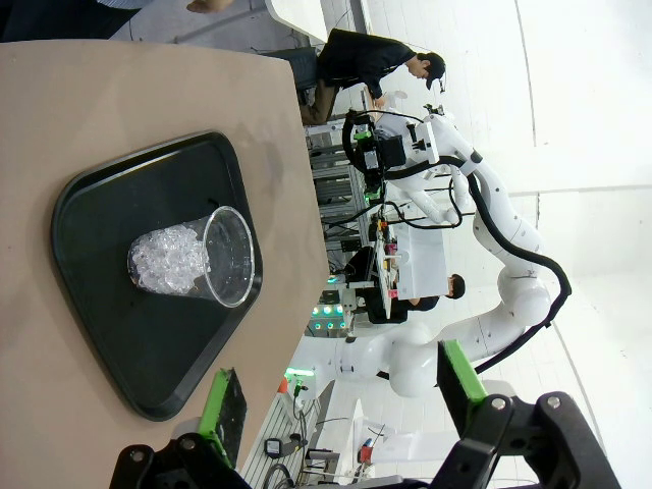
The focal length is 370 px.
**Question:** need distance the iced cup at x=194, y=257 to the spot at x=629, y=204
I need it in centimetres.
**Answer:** 470.8cm

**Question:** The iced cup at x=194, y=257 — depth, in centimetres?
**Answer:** 29.7cm

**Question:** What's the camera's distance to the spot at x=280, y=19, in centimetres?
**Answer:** 72.3cm

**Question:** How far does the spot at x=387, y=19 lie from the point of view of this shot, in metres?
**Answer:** 3.203m

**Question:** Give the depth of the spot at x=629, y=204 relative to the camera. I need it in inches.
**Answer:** 129.2in

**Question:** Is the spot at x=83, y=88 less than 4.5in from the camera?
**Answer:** nope

